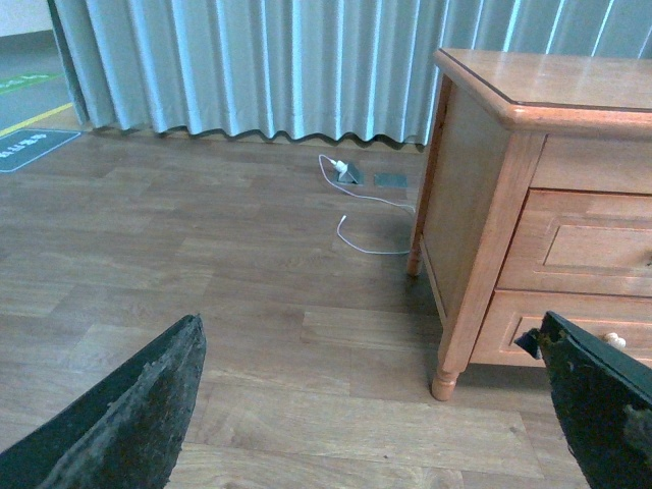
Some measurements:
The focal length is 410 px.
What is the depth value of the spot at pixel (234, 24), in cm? 158
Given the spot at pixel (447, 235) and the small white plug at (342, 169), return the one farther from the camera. small white plug at (342, 169)
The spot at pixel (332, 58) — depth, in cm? 163
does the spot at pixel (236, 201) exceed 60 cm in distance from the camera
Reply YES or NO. YES
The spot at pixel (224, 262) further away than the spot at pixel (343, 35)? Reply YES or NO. NO
